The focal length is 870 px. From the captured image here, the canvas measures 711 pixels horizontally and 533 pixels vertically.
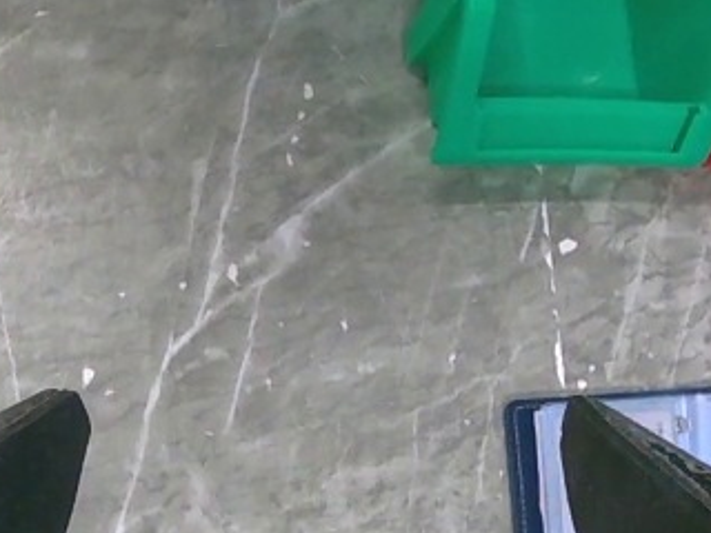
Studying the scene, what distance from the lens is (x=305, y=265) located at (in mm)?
350

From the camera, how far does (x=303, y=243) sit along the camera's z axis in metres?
0.352

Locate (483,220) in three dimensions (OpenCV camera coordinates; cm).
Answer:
(5.4, -1.9, 37.1)

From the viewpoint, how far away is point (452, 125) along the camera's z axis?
1.085 ft

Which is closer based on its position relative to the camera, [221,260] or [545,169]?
[221,260]

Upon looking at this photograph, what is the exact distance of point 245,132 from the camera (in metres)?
0.355

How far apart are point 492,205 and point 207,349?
0.442ft

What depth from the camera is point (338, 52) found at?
371 millimetres

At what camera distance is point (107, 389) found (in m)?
0.324

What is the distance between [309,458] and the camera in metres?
0.337

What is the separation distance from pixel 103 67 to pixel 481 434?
8.30 inches

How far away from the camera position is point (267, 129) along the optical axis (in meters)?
0.357

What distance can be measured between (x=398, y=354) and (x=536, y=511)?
8.4 centimetres

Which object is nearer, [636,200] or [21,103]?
[21,103]

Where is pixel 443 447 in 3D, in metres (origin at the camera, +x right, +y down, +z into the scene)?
(0.035, 0.073, 0.349)

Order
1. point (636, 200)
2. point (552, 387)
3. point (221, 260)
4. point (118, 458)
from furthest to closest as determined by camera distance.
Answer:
point (636, 200), point (552, 387), point (221, 260), point (118, 458)

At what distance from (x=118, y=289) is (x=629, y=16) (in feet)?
0.849

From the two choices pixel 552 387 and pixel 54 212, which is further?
pixel 552 387

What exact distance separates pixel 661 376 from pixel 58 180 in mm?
263

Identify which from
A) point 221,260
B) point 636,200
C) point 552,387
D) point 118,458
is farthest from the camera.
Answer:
point 636,200

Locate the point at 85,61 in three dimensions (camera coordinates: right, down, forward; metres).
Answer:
(-0.106, -0.081, 0.345)

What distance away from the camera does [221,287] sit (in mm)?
341

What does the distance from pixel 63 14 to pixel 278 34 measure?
0.281ft
